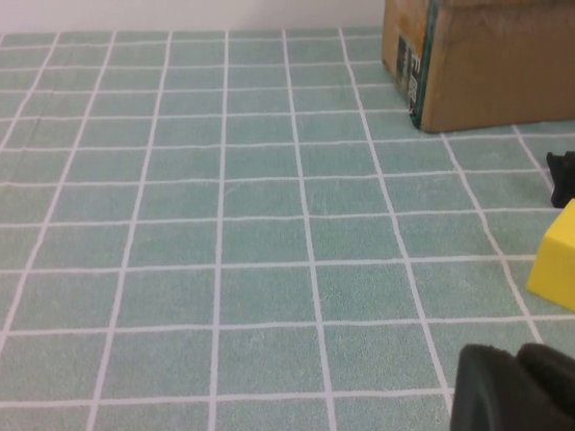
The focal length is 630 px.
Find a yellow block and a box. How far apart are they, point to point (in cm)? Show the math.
Yellow block: pixel (565, 276), depth ≈ 28.8 cm
Box: pixel (470, 62), depth ≈ 38.2 cm
Difference across the image ≈ 12.7 cm
Depth difference = 38.2 - 28.8 = 9.4 cm
Straight-line distance = √(difference across the image² + depth difference²) = √(12.7² + 9.4²) = 15.8 cm
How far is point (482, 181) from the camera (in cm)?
37.3
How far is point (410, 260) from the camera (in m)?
0.323
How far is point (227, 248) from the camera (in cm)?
33.3
